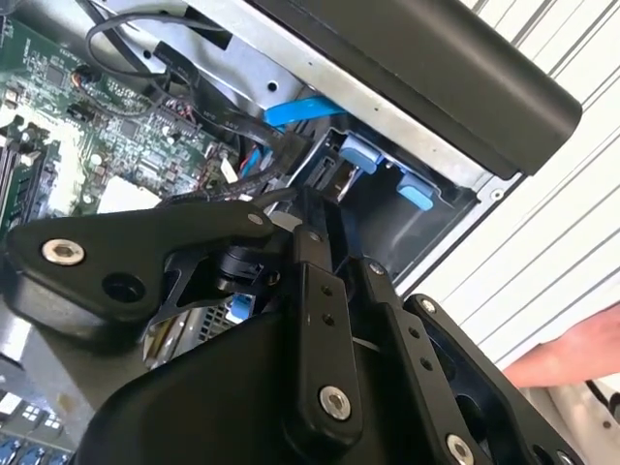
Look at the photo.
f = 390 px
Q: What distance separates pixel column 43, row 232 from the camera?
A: 7.1 cm
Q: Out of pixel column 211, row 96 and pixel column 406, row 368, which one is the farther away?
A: pixel column 211, row 96
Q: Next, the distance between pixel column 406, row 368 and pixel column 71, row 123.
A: 32.1 cm
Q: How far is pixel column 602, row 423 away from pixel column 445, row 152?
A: 78.8 cm
